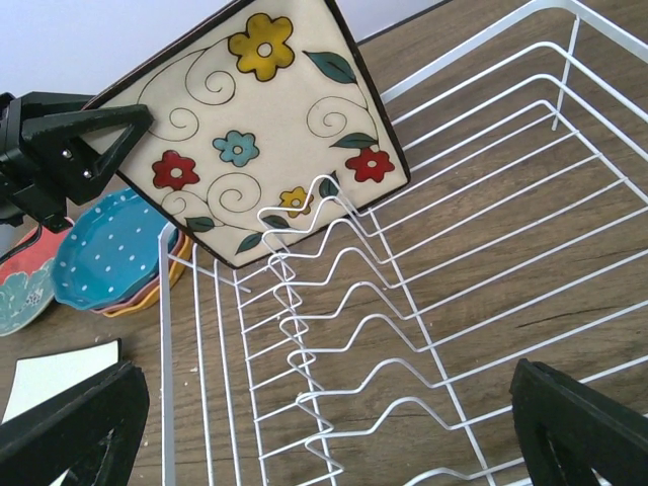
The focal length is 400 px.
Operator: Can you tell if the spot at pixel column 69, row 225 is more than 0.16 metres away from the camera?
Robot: Yes
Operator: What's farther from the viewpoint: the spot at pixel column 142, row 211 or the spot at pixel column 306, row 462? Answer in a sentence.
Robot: Between the spot at pixel column 142, row 211 and the spot at pixel column 306, row 462, the object deeper in the scene is the spot at pixel column 142, row 211.
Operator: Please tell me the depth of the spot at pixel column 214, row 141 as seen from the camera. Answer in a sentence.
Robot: The distance between the camera and the spot at pixel column 214, row 141 comes out to 0.330 metres.
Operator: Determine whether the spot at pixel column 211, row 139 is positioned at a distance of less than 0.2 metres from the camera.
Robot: No
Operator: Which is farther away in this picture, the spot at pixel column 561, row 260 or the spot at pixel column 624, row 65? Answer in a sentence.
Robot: As for the spot at pixel column 561, row 260 and the spot at pixel column 624, row 65, the farther away is the spot at pixel column 624, row 65.
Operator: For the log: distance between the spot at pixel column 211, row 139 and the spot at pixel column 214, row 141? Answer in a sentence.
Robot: The vector from the spot at pixel column 211, row 139 to the spot at pixel column 214, row 141 has a length of 0.003 metres.
